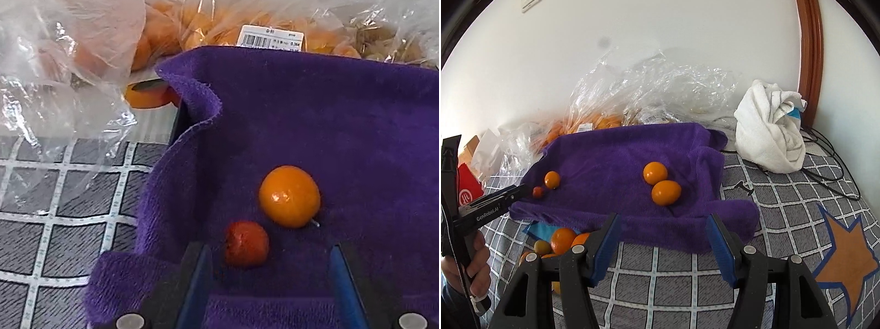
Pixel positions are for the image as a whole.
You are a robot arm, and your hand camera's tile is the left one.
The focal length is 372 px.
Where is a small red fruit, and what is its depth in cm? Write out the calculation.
Position in the image: (245, 243)
Opposite edges: (246, 221), (246, 268)
Apparent size = 268 - 221 = 47 px
Actual size: about 2.3 cm
Distance = focal length * actual size / apparent size = 372 * 2.3 / 47 = 18.2 cm
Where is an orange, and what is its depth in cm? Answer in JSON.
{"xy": [289, 195], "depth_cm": 18.8}
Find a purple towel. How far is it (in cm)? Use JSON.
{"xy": [397, 125], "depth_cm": 28.2}
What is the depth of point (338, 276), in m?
0.104
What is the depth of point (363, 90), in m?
0.290
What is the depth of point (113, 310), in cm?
12.3
